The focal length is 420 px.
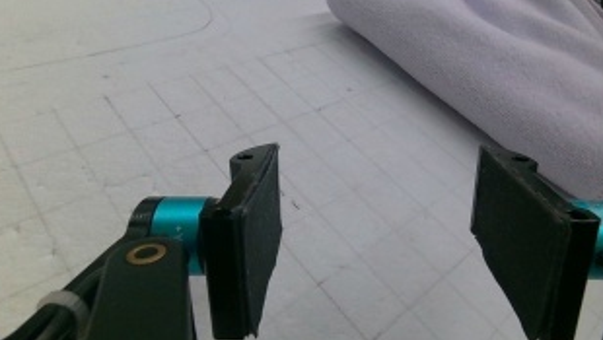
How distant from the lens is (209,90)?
20.0cm

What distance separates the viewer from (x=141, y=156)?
165 millimetres

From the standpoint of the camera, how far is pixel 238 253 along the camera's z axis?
0.235 feet

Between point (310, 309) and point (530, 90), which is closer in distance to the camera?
point (310, 309)

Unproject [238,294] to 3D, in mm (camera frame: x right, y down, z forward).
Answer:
(-11, 21, 73)

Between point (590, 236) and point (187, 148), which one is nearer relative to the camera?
point (590, 236)

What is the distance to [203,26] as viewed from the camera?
238mm

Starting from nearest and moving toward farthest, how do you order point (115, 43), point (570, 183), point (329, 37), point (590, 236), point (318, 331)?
1. point (590, 236)
2. point (318, 331)
3. point (570, 183)
4. point (115, 43)
5. point (329, 37)

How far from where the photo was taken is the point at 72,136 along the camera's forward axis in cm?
16.6

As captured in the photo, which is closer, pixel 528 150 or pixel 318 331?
pixel 318 331

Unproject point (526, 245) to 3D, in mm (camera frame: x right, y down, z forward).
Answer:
(43, 14, 77)

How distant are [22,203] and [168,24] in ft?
0.422

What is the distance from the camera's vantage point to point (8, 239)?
0.440 feet

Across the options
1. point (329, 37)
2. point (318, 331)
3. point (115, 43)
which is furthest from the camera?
point (329, 37)

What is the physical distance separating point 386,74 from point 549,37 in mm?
89

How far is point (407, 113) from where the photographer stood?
21.7 cm

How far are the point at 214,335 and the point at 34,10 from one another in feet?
0.708

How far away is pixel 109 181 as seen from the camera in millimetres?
155

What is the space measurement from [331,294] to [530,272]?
7.4cm

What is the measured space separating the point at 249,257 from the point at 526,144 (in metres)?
0.168

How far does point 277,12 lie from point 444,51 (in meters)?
0.110

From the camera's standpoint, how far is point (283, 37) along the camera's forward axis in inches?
9.67

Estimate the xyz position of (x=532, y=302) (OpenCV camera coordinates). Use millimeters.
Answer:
(42, 24, 75)
